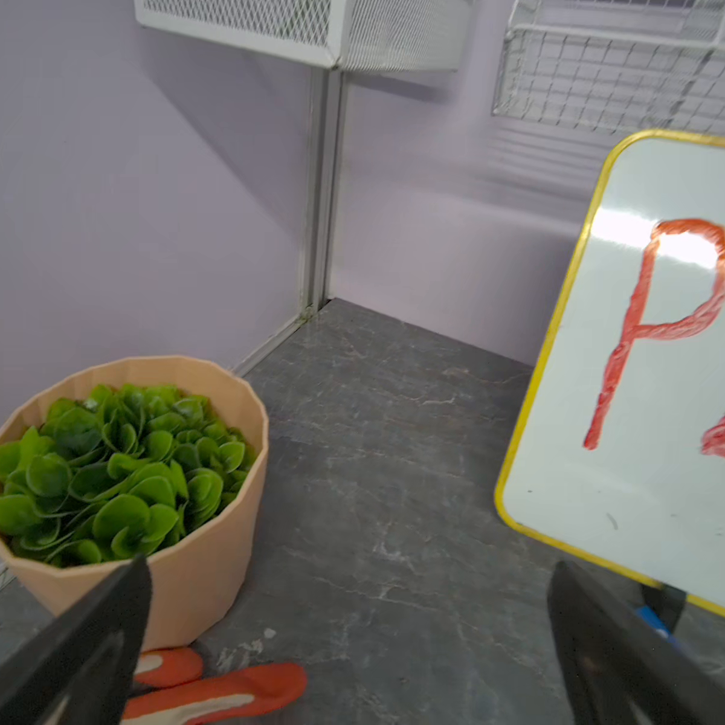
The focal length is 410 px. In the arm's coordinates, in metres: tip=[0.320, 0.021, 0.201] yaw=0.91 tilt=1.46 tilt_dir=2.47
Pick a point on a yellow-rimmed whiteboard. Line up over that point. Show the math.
Yellow-rimmed whiteboard: pixel (708, 459)
Where the gripper would land: below the picture
Error right in the picture ≈ 0.266 m
Error up in the picture ≈ 0.146 m
Picture right, in the arm's axes = (cos(yaw), sin(yaw)) = (cos(0.91), sin(0.91)) = (0.614, 0.790)
Picture up, in the arm's axes = (-sin(yaw), cos(yaw)) = (-0.790, 0.614)
Move = error right × picture right + error up × picture up = 0.266 × (0.614, 0.790) + 0.146 × (-0.790, 0.614) = (0.048, 0.300) m
New position = tip + move = (0.320, 0.021) + (0.048, 0.300) = (0.368, 0.321) m
Length of the move = √(0.048² + 0.300²) = 0.304 m
Lined up to begin with (within 0.02 m)? 0.304 ≥ 0.02, so no
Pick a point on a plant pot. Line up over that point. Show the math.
Plant pot: pixel (197, 570)
Where the gripper would land: below the picture
Error right in the picture ≈ -0.055 m
Error up in the picture ≈ 0.058 m
Picture right, in the arm's axes = (cos(yaw), sin(yaw)) = (cos(0.91), sin(0.91)) = (0.614, 0.790)
Picture up, in the arm's axes = (-sin(yaw), cos(yaw)) = (-0.790, 0.614)
Move = error right × picture right + error up × picture up = -0.055 × (0.614, 0.790) + 0.058 × (-0.790, 0.614) = (-0.080, -0.008) m
New position = tip + move = (0.320, 0.021) + (-0.080, -0.008) = (0.240, 0.013) m
Length of the move = √((-0.080)² + (-0.008)²) = 0.080 m
Lined up to begin with (within 0.02 m)? 0.080 ≥ 0.02, so no
